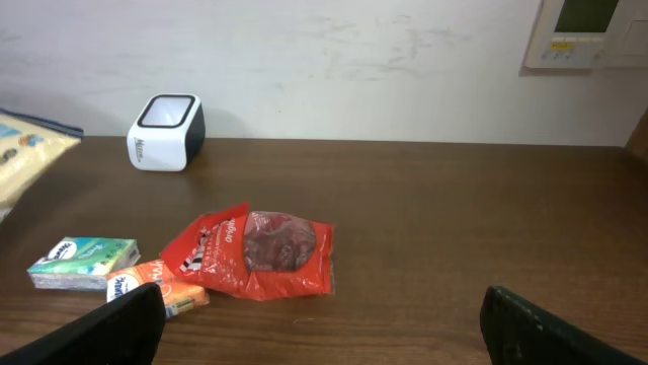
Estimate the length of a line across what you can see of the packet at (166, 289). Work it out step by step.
True size ~ 8.9 cm
Edge pixels: (110, 274), (208, 301)
Size in the image = sqrt((208 - 110)**2 + (301 - 274)**2) = 102 px
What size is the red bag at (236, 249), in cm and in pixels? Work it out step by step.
True size ~ 14.2 cm
Edge pixels: (179, 235), (331, 272)
Size in the image = sqrt((331 - 179)**2 + (272 - 235)**2) = 156 px
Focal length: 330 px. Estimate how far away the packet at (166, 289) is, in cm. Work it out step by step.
Distance = focal length * true size / size in the image = 330 * 8.9 / 102 = 28.8 cm
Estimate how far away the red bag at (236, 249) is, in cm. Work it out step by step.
Distance = focal length * true size / size in the image = 330 * 14.2 / 156 = 30.0 cm
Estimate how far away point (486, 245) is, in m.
0.371
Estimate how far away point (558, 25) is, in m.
0.512
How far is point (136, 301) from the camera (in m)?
0.081
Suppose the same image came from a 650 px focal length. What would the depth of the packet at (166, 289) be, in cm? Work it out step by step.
Distance = focal length * true size / size in the image = 650 * 8.9 / 102 = 56.7 cm
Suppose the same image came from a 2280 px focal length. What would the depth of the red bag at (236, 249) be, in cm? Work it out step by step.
Distance = focal length * true size / size in the image = 2280 * 14.2 / 156 = 207.5 cm
